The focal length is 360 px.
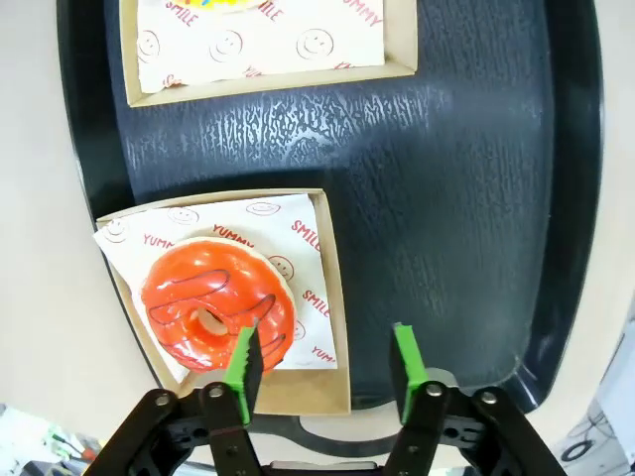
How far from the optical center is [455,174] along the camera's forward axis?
0.589 ft

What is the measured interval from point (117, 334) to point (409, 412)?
0.26 m

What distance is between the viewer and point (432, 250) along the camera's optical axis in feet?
0.65

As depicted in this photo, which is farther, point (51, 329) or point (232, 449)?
point (51, 329)

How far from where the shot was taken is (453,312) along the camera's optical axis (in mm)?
215

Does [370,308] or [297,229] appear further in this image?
[370,308]

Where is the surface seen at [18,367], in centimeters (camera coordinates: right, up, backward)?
(-37.8, -15.2, -32.0)

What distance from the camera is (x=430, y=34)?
0.15 metres

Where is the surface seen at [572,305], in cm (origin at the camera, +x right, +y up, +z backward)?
(15.5, -3.6, -17.9)

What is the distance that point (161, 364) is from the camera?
225 mm

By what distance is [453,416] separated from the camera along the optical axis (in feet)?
0.30

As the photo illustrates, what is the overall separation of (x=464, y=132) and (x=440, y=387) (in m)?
0.13

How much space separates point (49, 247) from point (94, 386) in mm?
157

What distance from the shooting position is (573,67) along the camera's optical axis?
0.450 feet

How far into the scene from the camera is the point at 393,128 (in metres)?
0.17

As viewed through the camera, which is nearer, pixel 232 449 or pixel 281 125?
pixel 232 449

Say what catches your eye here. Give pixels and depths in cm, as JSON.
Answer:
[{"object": "red donut", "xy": [216, 302], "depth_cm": 18.0}]

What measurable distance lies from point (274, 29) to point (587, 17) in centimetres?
15.9
